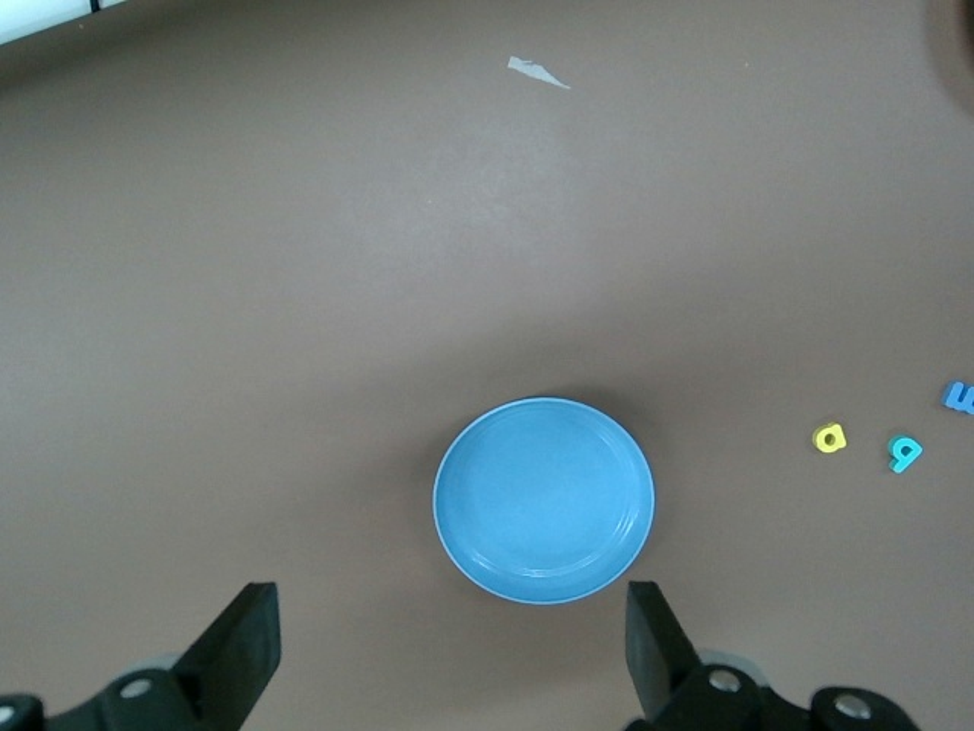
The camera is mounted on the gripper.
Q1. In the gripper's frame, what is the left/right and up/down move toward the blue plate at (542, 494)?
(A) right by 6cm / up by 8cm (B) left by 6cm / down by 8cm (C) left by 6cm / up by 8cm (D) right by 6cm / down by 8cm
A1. (D)

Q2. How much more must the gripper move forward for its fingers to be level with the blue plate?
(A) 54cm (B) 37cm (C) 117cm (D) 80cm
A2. (B)

